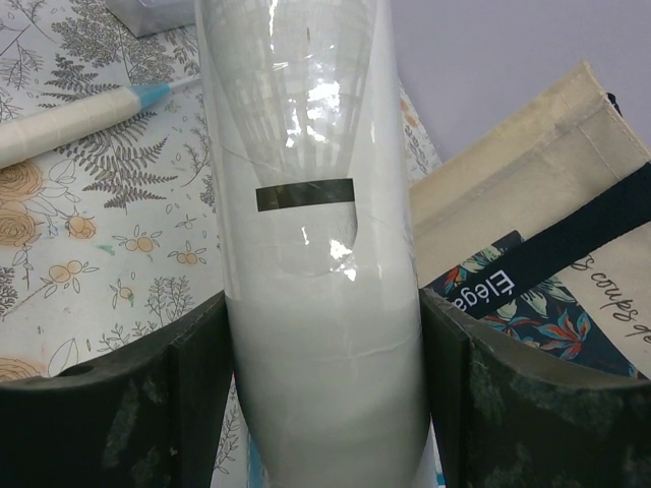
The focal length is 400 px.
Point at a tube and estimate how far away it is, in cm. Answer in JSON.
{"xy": [301, 94], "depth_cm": 10.2}
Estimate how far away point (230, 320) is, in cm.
11.9
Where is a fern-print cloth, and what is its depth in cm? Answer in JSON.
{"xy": [109, 234], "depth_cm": 29.3}
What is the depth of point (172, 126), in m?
0.377
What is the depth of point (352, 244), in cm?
10.4
